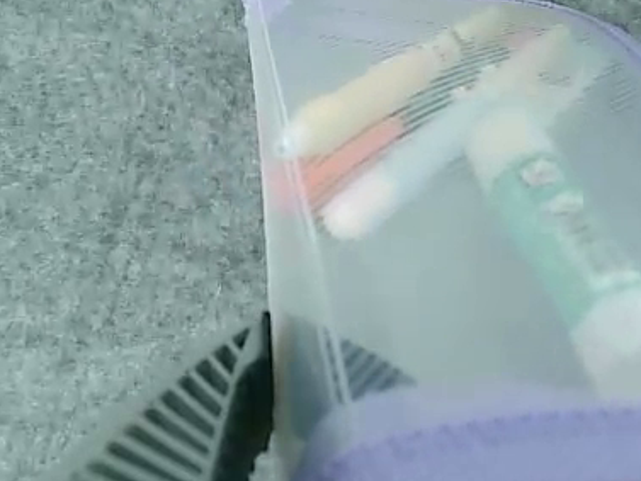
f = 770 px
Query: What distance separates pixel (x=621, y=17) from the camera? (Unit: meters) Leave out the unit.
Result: 0.273
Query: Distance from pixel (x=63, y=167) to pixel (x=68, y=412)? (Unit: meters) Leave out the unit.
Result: 0.080
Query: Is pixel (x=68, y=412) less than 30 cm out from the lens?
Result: yes
